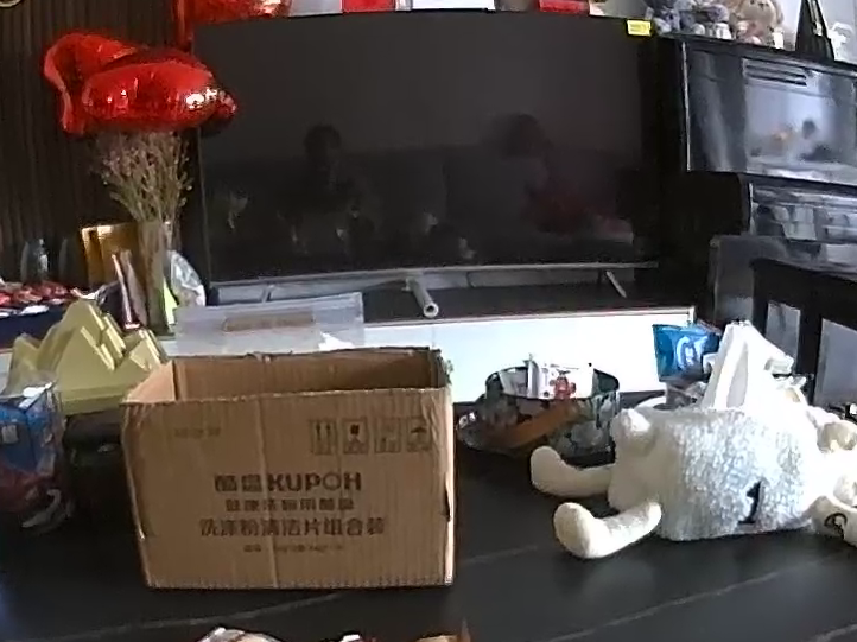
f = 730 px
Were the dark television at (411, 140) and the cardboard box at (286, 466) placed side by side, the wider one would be the dark television.
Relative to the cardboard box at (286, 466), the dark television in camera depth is farther.
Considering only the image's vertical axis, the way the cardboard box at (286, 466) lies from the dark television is down.
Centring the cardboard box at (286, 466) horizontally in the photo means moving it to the right.
